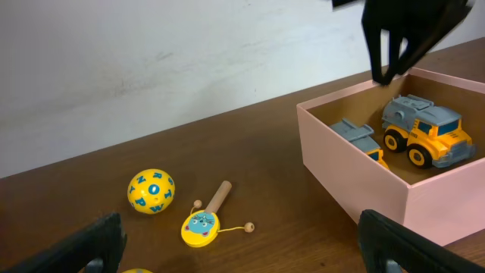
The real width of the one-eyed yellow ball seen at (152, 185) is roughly 6.2 cm.
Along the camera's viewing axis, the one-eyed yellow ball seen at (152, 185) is 33.1 cm out.
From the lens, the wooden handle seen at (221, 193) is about 35.0 cm away.
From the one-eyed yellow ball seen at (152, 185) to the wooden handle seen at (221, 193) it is 9.5 cm.
